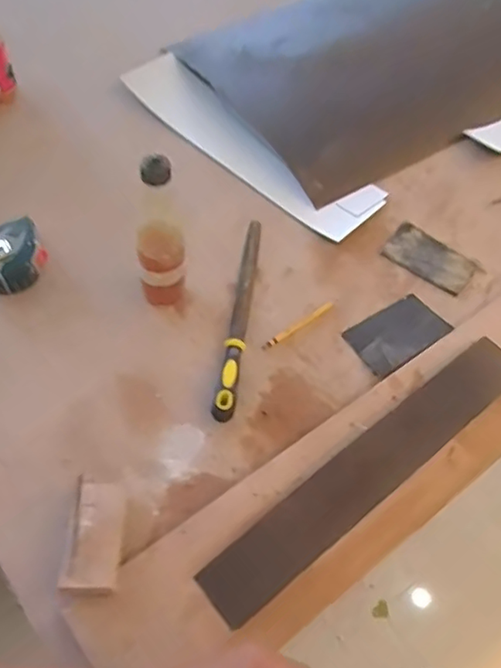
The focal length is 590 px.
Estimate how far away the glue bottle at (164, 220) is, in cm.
65.5
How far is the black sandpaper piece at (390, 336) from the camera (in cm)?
73.1
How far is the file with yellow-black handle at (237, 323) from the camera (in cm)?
72.7
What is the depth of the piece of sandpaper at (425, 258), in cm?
79.9
